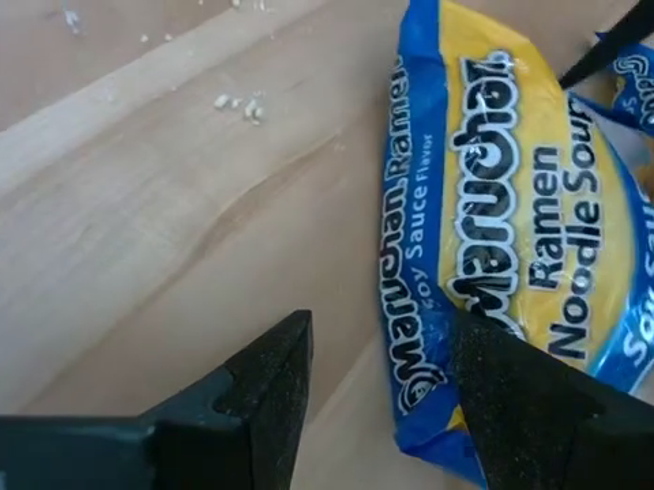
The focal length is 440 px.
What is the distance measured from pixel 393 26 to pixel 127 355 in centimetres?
14.0

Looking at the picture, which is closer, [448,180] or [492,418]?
[492,418]

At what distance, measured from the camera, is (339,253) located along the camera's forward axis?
0.418ft

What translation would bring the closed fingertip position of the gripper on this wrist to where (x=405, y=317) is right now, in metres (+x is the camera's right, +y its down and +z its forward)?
(0.008, -0.001, 0.009)

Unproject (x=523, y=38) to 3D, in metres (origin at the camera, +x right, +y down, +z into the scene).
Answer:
(0.058, -0.061, 0.129)

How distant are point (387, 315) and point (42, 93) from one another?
3.92 inches

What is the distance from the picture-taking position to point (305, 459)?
108 millimetres

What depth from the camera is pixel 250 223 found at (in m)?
0.117

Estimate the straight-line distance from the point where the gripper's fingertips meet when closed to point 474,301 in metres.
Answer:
0.025

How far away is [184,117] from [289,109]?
1.22 inches

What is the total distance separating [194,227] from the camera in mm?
110

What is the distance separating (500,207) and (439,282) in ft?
0.082

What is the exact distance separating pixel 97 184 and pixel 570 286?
0.116 metres

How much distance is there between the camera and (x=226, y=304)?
10.9 centimetres

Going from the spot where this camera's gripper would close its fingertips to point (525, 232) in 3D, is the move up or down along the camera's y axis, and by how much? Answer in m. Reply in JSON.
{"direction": "up", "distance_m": 0.023}

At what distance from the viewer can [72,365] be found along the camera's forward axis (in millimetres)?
92

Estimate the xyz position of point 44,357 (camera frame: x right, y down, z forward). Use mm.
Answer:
(-57, 23, 90)

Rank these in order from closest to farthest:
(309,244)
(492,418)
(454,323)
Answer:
(492,418), (454,323), (309,244)

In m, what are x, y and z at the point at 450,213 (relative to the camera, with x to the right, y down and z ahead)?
(0.033, -0.008, 0.116)

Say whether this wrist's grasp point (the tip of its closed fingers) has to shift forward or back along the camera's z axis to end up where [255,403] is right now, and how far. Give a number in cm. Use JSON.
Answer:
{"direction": "back", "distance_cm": 4.7}

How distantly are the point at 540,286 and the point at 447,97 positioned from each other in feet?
0.190

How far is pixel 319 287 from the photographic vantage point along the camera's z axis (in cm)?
12.2

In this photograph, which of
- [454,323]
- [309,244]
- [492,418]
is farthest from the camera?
[309,244]

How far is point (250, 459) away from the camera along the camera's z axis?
0.060 metres

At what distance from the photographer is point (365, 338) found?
0.124 m

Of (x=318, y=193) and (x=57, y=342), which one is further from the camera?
(x=318, y=193)
